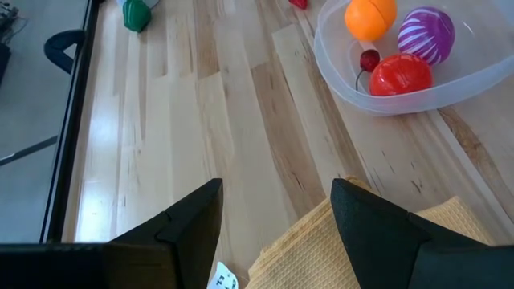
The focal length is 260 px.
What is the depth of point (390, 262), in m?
0.068
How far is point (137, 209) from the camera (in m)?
0.341
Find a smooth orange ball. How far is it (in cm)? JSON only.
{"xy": [370, 15], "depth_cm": 27.8}
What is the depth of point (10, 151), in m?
2.017
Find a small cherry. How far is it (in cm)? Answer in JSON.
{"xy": [370, 56], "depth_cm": 29.0}
